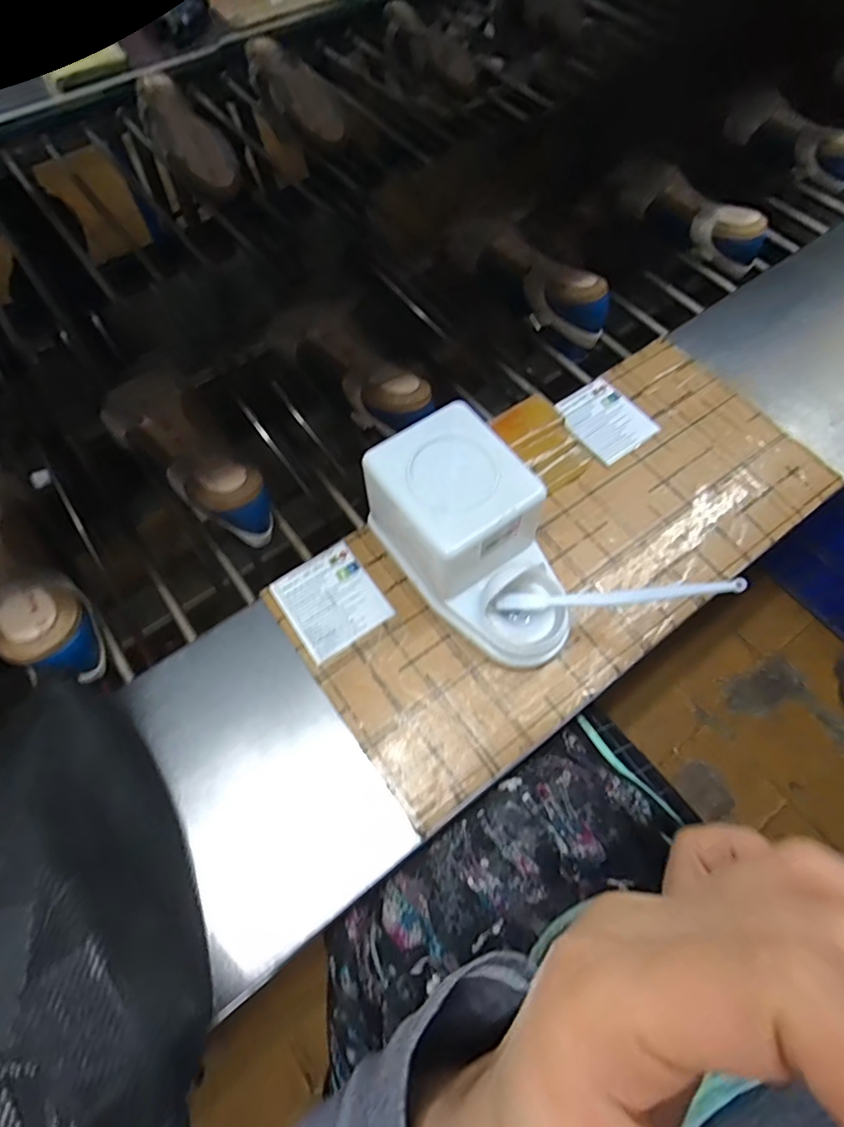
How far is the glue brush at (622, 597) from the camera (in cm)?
40.1
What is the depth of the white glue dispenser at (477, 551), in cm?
41.6
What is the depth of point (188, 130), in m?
0.766
